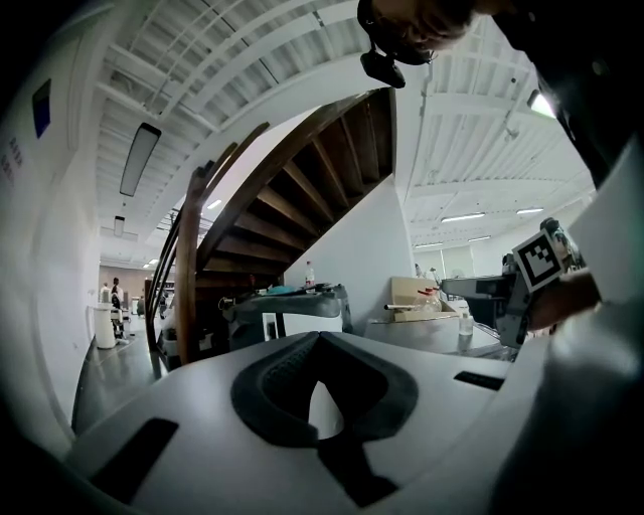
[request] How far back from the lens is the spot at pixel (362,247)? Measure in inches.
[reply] roughly 74.0 in
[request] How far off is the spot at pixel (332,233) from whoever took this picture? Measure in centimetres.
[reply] roughly 200.5 cm
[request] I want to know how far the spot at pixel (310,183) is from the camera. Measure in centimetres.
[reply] roughly 131.7 cm
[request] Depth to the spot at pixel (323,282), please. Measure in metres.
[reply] roughly 1.984 m
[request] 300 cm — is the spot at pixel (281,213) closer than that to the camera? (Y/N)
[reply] Y
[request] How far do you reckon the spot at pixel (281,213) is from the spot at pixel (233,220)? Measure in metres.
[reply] roughly 0.422 m
